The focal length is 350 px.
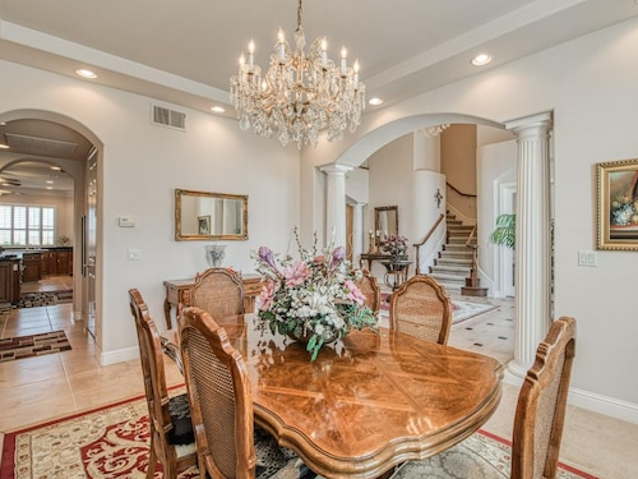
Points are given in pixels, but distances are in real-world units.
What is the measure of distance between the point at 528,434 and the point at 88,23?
3.86 m

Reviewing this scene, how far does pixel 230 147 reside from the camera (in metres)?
4.69

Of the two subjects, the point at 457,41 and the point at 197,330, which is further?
the point at 457,41

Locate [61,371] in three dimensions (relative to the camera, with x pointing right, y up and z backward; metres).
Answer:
(-2.55, -1.31, -3.73)

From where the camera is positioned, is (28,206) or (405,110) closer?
(405,110)

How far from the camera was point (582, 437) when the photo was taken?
2252 mm

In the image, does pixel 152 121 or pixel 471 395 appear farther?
pixel 152 121

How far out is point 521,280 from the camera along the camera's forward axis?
303 cm

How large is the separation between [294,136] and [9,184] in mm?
11578

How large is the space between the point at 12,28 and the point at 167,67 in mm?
1139

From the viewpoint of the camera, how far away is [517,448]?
906 mm

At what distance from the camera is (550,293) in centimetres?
293

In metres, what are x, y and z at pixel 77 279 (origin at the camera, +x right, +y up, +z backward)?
(-3.81, -0.63, -5.91)

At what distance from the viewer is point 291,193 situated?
525 cm

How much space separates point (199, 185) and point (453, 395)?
389cm

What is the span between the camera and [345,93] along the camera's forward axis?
2.45 meters

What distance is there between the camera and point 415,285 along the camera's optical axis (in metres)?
2.38

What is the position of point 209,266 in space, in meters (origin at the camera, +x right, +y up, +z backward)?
(-1.33, -0.33, -4.47)

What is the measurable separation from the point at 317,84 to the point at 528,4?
1.68 m

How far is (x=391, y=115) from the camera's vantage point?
4.04 m

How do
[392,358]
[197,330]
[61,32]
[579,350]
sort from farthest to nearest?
[61,32] > [579,350] > [392,358] > [197,330]

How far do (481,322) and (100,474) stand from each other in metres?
4.91

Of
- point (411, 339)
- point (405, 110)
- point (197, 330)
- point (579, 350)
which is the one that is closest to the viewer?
point (197, 330)
